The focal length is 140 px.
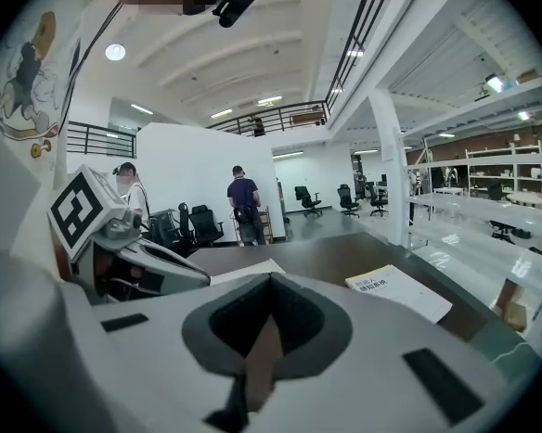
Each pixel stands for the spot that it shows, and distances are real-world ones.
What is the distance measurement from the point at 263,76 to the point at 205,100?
8.760ft

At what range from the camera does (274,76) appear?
382.4cm

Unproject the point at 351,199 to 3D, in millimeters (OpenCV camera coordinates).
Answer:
(2772, -548, 4402)

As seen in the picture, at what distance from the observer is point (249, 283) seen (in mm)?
92

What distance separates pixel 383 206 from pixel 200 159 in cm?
580.7

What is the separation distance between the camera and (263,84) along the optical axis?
4235 mm

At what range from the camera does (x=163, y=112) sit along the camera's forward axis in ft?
11.57

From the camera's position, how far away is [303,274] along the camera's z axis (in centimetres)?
54.2

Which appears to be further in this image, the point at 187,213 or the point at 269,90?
the point at 269,90

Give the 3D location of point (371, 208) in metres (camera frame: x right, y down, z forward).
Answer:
(3.810, -0.266, 4.608)

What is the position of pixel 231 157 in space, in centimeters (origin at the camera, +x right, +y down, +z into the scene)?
(-81.1, -120.8, 264.3)

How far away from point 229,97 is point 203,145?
13.921ft

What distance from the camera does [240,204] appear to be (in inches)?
77.15

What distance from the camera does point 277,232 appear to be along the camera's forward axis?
9.351 ft

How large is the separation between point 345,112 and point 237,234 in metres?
3.48

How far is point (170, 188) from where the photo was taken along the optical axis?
109.78 inches

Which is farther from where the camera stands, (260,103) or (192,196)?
(260,103)

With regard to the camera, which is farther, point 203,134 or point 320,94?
point 320,94

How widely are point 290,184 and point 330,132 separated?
85.03 inches

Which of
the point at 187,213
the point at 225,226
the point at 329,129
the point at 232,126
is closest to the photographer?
the point at 187,213

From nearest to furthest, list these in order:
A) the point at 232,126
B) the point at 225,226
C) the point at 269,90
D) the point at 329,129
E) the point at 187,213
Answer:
the point at 187,213 → the point at 225,226 → the point at 329,129 → the point at 232,126 → the point at 269,90

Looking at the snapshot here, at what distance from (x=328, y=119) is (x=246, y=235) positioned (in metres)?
3.98

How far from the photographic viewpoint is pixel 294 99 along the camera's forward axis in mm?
5063
